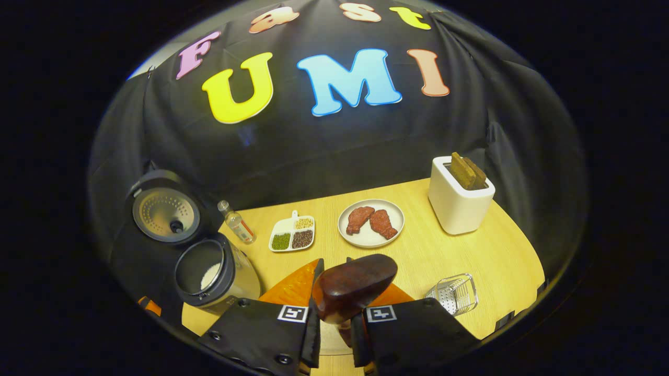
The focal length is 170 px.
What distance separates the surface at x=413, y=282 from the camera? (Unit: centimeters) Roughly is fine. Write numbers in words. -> thirty-one centimetres
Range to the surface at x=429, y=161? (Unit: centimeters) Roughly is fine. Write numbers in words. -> seventy-two centimetres
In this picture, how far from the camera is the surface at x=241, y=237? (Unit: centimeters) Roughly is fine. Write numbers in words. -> fifty centimetres
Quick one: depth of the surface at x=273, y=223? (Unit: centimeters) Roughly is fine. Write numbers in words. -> sixty-two centimetres
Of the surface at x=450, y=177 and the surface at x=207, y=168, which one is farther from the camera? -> the surface at x=207, y=168
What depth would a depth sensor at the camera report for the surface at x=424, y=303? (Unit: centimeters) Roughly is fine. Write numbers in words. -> six centimetres
